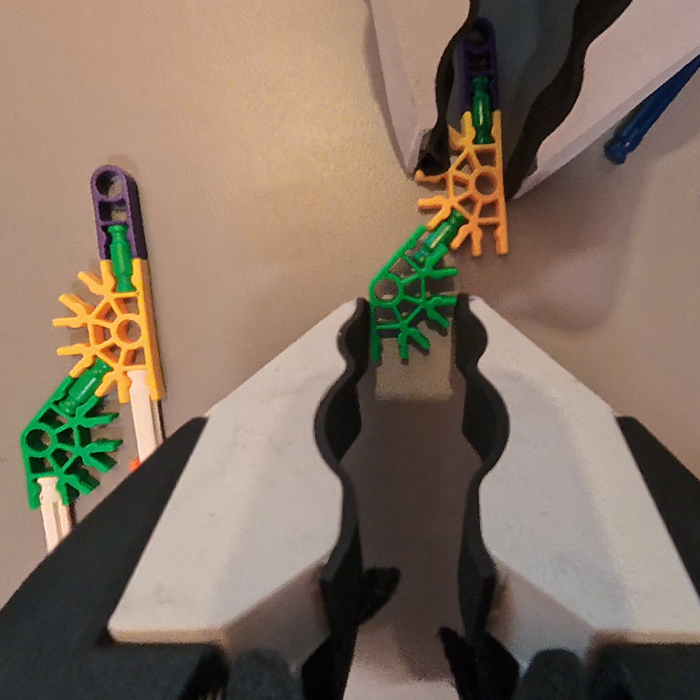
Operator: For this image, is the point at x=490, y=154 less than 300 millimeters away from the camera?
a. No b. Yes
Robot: b
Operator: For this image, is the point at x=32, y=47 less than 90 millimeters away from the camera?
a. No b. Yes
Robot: a
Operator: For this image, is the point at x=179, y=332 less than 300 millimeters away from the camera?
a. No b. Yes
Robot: b
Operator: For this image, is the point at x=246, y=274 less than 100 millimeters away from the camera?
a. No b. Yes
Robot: a
